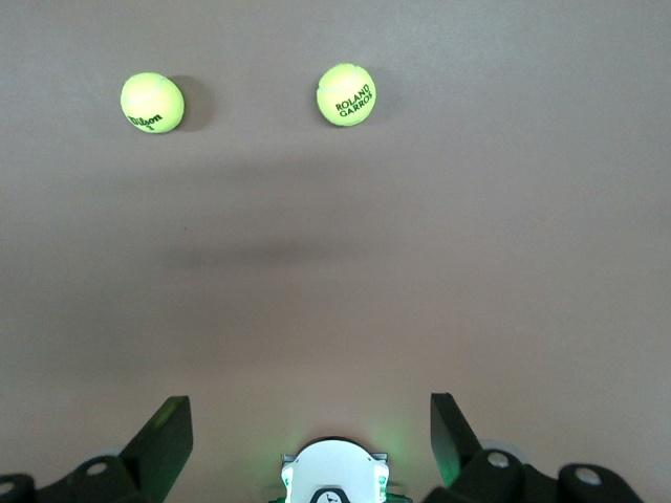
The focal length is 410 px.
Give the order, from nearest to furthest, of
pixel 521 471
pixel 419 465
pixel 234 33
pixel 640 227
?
pixel 521 471
pixel 234 33
pixel 640 227
pixel 419 465

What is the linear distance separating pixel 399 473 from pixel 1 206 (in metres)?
0.752

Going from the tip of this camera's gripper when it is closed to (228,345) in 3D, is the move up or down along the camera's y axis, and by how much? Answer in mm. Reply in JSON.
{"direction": "down", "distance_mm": 83}

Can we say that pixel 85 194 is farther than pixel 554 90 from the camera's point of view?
Yes

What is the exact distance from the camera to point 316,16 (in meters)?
0.471

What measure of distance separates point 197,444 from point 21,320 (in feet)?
1.138

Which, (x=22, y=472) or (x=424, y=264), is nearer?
(x=424, y=264)

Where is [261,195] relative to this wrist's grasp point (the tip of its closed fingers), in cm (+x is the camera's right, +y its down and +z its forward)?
(-9.2, -13.7, 38.3)

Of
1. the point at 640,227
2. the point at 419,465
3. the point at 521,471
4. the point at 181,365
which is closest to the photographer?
the point at 521,471

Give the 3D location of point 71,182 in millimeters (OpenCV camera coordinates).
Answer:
(-363, -96, 548)

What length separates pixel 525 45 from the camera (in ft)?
1.552

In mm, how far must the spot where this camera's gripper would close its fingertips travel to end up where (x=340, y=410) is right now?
542

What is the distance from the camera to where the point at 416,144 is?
0.517m

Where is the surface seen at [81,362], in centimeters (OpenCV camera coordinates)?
(-41.5, 17.6, 64.9)

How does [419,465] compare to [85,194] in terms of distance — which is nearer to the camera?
[85,194]

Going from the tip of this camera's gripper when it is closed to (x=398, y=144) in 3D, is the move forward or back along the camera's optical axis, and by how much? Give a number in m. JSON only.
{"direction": "forward", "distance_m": 0.354}

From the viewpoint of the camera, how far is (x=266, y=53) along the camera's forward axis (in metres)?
0.487

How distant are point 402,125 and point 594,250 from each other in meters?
0.321

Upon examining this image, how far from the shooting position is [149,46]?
488 mm

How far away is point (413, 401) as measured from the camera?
2.155ft

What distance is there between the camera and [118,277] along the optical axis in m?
0.594

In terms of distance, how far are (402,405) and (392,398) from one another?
21mm

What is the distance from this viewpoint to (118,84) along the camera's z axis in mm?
504

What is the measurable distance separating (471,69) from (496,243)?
0.228m

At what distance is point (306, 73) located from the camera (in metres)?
0.493

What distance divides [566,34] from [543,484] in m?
0.527

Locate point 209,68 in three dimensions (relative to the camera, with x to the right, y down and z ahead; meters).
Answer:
(-0.158, -0.227, 0.495)
